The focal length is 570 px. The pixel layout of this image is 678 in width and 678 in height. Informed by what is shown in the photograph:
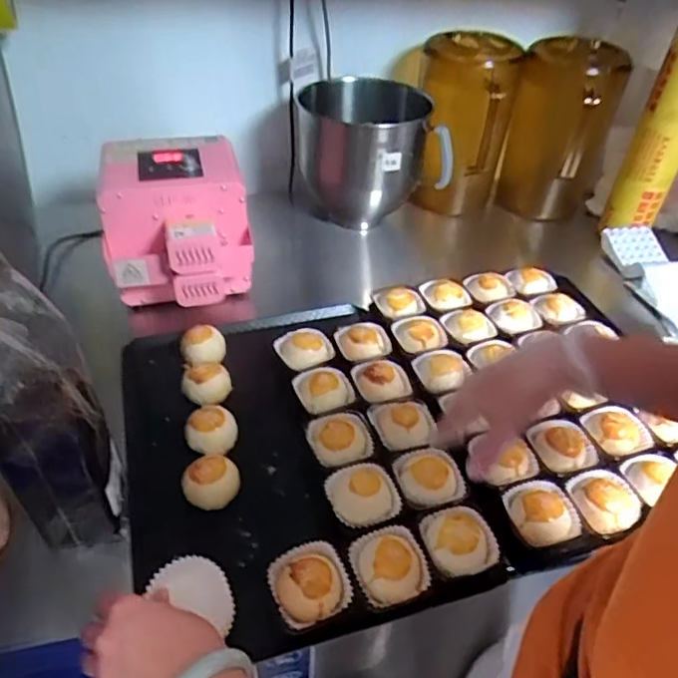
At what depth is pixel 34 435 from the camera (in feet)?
1.451

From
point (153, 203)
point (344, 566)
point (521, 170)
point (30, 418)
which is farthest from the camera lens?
point (521, 170)

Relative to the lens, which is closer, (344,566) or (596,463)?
(344,566)

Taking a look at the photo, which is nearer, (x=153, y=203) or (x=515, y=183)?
(x=153, y=203)

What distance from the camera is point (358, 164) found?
961 mm

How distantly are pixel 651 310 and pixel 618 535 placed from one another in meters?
0.510

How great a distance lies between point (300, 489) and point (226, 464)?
0.287 feet

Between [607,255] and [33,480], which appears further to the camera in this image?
[607,255]

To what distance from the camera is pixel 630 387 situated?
0.425m

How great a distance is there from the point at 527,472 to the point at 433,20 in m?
1.002

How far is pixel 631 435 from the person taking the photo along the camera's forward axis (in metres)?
0.666

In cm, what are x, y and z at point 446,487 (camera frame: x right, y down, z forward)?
(11.3, 15.6, 60.0)

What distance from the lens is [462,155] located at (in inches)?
42.04

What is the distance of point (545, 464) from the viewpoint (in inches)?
24.87

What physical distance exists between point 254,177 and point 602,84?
2.055 feet

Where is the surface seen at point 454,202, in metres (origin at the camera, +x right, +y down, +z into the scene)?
(0.230, -0.272, 1.134)

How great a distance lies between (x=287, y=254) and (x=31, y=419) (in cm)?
75.9

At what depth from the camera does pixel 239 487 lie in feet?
1.995

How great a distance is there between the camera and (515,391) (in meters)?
0.440

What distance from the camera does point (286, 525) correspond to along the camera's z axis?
600mm

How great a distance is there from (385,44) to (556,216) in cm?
48.8

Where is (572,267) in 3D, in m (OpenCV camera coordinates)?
(0.511, -0.156, 1.241)

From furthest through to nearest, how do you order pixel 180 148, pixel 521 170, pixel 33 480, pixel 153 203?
pixel 521 170, pixel 180 148, pixel 153 203, pixel 33 480
